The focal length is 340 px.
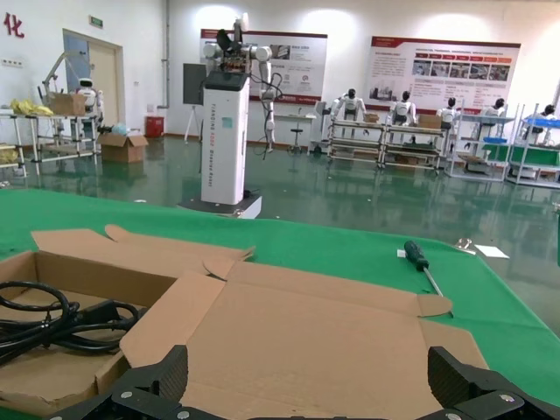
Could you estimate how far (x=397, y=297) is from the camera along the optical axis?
1.619 ft

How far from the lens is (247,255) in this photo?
0.62 metres

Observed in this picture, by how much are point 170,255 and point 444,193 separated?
15.383 feet

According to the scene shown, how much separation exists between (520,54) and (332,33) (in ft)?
10.24

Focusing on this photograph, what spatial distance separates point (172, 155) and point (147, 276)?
5.60 metres

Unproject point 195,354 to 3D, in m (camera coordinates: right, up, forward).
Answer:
(-0.083, -0.137, 0.327)

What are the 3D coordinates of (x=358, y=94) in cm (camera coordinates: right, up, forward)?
(139.9, 216.1, 626.1)

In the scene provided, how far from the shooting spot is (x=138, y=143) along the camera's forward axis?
525.2 centimetres

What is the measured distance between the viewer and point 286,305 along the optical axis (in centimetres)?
43.3

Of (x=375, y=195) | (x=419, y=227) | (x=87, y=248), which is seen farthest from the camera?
(x=375, y=195)

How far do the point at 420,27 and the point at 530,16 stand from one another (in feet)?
5.49

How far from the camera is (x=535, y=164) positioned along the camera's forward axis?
504.2 centimetres

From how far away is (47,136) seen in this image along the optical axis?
4689 mm

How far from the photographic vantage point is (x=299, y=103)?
6.44 metres

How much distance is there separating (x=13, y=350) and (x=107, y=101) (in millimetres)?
6596

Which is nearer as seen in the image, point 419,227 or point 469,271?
point 469,271

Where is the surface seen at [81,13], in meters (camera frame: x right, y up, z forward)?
(-3.071, 3.048, 5.200)

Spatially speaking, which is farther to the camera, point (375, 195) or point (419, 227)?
point (375, 195)

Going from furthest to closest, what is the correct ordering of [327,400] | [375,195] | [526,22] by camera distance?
1. [526,22]
2. [375,195]
3. [327,400]

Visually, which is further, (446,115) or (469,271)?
(446,115)

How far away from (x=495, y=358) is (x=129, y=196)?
373.6 cm

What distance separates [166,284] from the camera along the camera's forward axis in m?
0.45

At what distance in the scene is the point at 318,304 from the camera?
446mm
